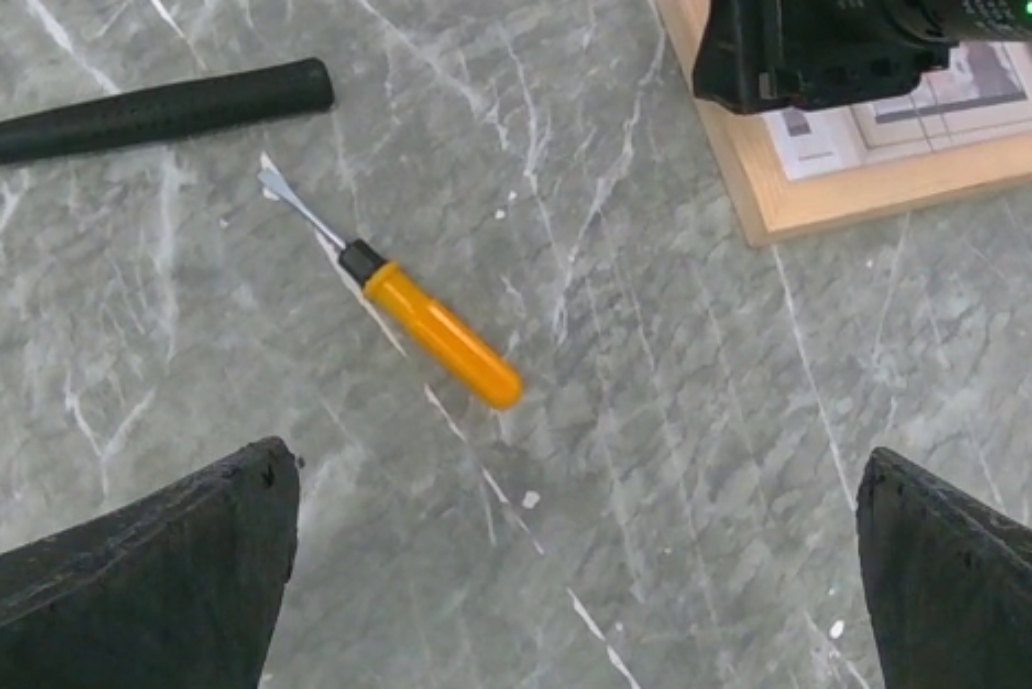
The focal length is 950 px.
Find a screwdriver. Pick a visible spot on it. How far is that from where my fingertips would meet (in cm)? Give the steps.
Where the fingertips would meet: at (574, 463), depth ≈ 14.9 cm
Screwdriver: at (443, 335), depth ≈ 36.9 cm
Forward = object depth − fingertip depth = 36.9 − 14.9 = 22.0 cm
Right of the fingertips ≈ -6.0 cm
Down from the fingertips ≈ -2.4 cm
Distance = √(forward² + right² + down²) = √(22.0² + (-6.0)² + (-2.4)²) = 22.9 cm
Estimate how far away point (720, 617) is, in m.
0.388
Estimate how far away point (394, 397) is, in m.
0.373
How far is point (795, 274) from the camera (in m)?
0.443
